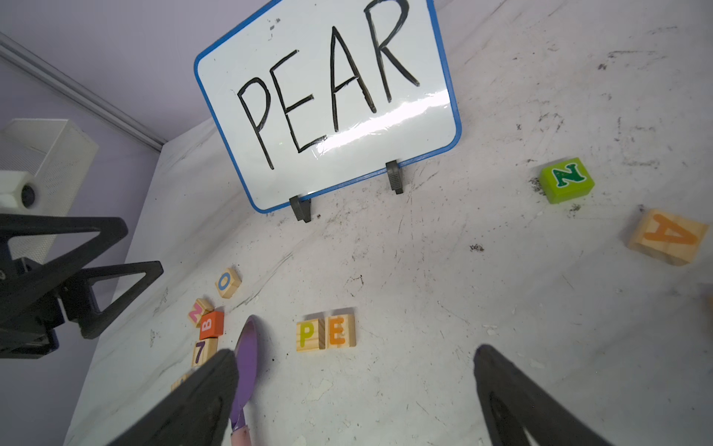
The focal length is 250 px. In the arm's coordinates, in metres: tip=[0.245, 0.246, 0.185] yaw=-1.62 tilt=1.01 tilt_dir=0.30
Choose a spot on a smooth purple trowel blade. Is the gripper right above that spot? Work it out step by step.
Smooth purple trowel blade: pixel (246, 349)
Where the gripper would land: (440, 356)
Error right in the image ≈ -0.219 m
Error up in the image ≈ 0.003 m
Image right, in the arm's axes = (cos(yaw), sin(yaw)) = (cos(-1.62), sin(-1.62)) = (-0.049, -0.999)
Image up, in the arm's axes = (-sin(yaw), cos(yaw)) = (0.999, -0.049)
Move = error right × image right + error up × image up = -0.219 × (-0.049, -0.999) + 0.003 × (0.999, -0.049) = (0.014, 0.219) m
Goal = tip + move = (0.245, 0.246) + (0.014, 0.219) = (0.259, 0.465) m
Distance to move = √(0.014² + 0.219²) = 0.219 m
Lined up (within 0.02 m)? 0.219 ≥ 0.02, so no
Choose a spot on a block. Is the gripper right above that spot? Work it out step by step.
Block: pixel (565, 178)
Where the gripper would land: (440, 356)
Error right in the image ≈ 0.130 m
Error up in the image ≈ 0.134 m
Image right, in the arm's axes = (cos(yaw), sin(yaw)) = (cos(-1.62), sin(-1.62)) = (-0.049, -0.999)
Image up, in the arm's axes = (-sin(yaw), cos(yaw)) = (0.999, -0.049)
Move = error right × image right + error up × image up = 0.130 × (-0.049, -0.999) + 0.134 × (0.999, -0.049) = (0.127, -0.136) m
Goal = tip + move = (0.245, 0.246) + (0.127, -0.136) = (0.372, 0.110) m
Distance to move = √(0.127² + (-0.136)²) = 0.186 m
Lined up (within 0.02 m)? 0.186 ≥ 0.02, so no
